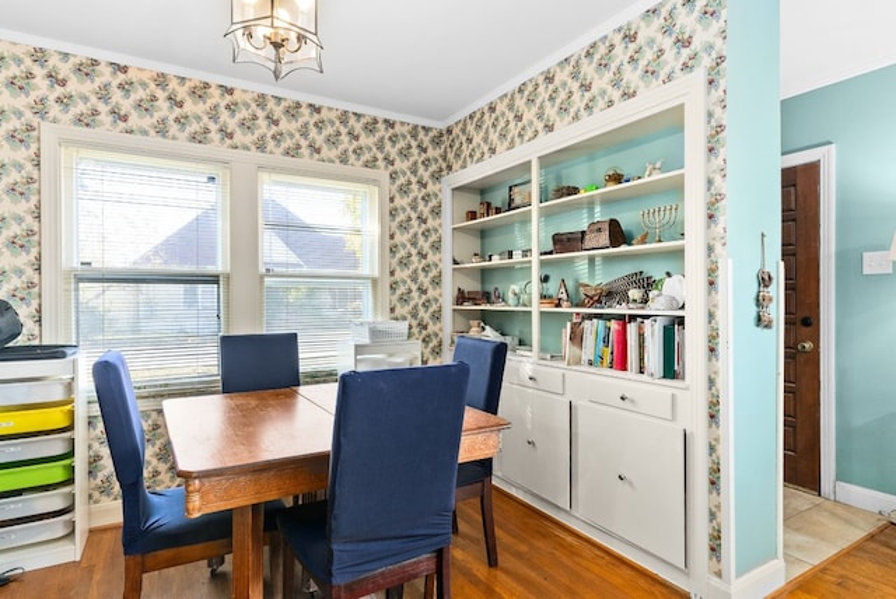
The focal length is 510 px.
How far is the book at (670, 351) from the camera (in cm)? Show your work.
Opposite edges: (669, 324), (669, 378)
Actual size ≈ 25.1 cm
Apparent size = 378 − 324 = 54 px
Depth = focal length × actual size ÷ apparent size = 510 × 25.1 ÷ 54 = 237.1 cm
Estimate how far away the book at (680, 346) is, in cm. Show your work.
Opposite edges: (680, 322), (679, 379)
Actual size ≈ 26.4 cm
Apparent size = √((680 − 679)² + (379 − 322)²) = 57 px
Depth = focal length × actual size ÷ apparent size = 510 × 26.4 ÷ 57 = 236.2 cm
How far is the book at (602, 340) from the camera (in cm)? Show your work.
Opposite edges: (603, 320), (601, 366)
Actual size ≈ 24.6 cm
Apparent size = √((603 − 601)² + (366 − 320)²) = 46 px
Depth = focal length × actual size ÷ apparent size = 510 × 24.6 ÷ 46 = 272.7 cm
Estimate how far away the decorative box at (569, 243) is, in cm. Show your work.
Opposite edges: (551, 243), (583, 241)
Actual size ≈ 18.9 cm
Apparent size = √((583 − 551)² + (243 − 241)²) = 32 px
Depth = focal length × actual size ÷ apparent size = 510 × 18.9 ÷ 32 = 301.2 cm
